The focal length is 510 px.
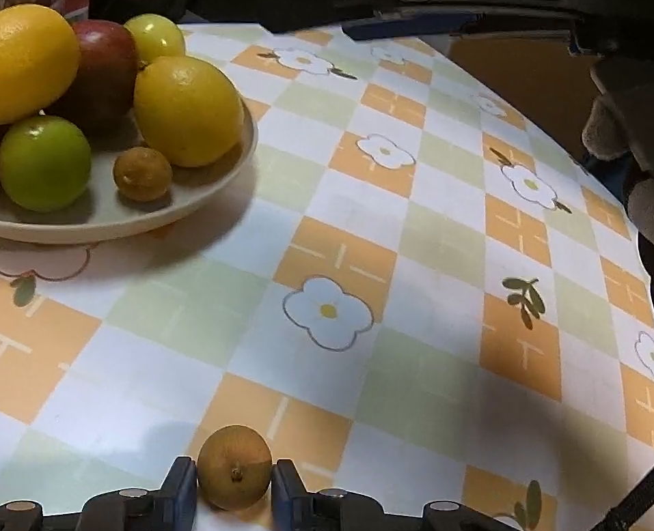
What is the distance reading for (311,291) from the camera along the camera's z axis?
0.242 metres

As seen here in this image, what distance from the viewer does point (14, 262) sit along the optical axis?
0.654 ft

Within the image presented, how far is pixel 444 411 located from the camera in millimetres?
219

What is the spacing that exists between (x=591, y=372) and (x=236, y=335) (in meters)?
0.211

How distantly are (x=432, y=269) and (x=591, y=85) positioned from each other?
0.728 metres

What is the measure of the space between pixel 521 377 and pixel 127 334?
0.638 feet

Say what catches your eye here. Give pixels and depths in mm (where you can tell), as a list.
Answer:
- green fruit [44, 163]: 194 mm
- plate [77, 224]
- checked tablecloth [103, 338]: 189 mm
- small brown fruit [233, 466]: 141 mm

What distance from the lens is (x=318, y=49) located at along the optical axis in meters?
0.472

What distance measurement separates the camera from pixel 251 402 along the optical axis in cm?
19.1

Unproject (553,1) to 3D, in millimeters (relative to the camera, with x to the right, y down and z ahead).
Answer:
(60, -69, 109)

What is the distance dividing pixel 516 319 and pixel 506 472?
9.9 cm

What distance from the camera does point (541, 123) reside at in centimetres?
86.1

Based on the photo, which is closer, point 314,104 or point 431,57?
point 314,104

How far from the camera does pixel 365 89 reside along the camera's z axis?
0.430 metres

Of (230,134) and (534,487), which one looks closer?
(534,487)

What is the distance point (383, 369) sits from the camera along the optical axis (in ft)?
0.735

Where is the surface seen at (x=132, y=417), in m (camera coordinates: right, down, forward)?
(-0.070, 0.055, 0.170)

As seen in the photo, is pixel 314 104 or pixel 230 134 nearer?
pixel 230 134
